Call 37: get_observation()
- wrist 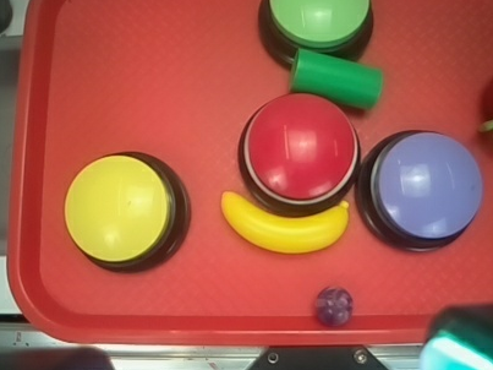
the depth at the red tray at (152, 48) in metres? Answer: Roughly 0.317 metres
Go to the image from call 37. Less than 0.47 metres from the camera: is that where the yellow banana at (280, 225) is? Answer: Yes
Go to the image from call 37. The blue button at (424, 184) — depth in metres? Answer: Roughly 0.252 metres
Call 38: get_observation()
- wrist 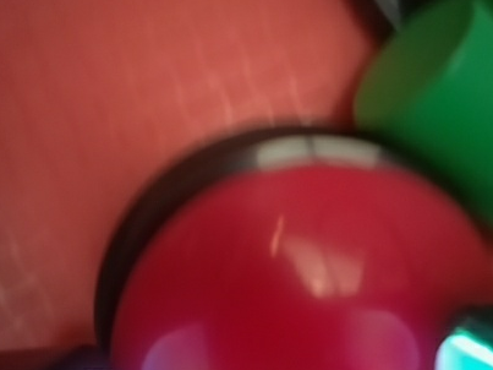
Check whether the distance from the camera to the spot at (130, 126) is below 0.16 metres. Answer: Yes
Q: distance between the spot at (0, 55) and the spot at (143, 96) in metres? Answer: Roughly 0.030 metres
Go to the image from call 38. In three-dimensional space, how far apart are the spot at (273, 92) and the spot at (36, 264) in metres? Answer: Roughly 0.063 metres
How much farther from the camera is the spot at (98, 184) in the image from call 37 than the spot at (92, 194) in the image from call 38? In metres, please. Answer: 0.179 metres
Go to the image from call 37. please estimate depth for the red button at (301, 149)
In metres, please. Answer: Roughly 0.260 metres
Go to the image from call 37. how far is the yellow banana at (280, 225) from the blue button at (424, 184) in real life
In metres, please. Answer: Roughly 0.096 metres
